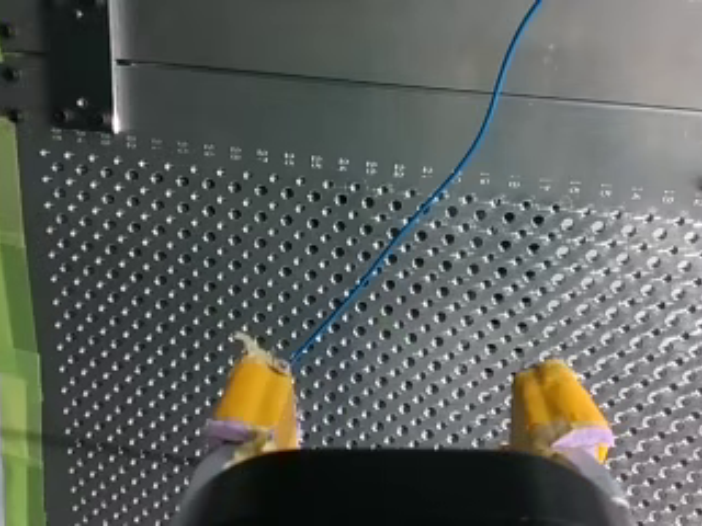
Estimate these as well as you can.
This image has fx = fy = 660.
What's the camera depth reading for pixel (363,180), in millimetres? Use a full sentence. -> Pixel (363,180) sits 468 millimetres from the camera.
Which is nearer to the camera, would you say: pixel (220,130) or pixel (667,150)? Use a full sentence. -> Comparing pixel (220,130) with pixel (667,150), the nearer to the camera is pixel (667,150).
Could you estimate how far pixel (678,307) is from the camera, in millimetres? Use a full sentence. -> From where the picture was taken, pixel (678,307) is about 443 millimetres away.
Along the viewing direction, how far away is pixel (417,334), in millimetres? Use a full sentence. -> Seen from the camera, pixel (417,334) lies at a depth of 492 millimetres.
Determine the distance from pixel (672,478) to pixel (417,334). Report lengths in millimetres. Use a full sentence. -> The actual distance between pixel (672,478) and pixel (417,334) is close to 221 millimetres.
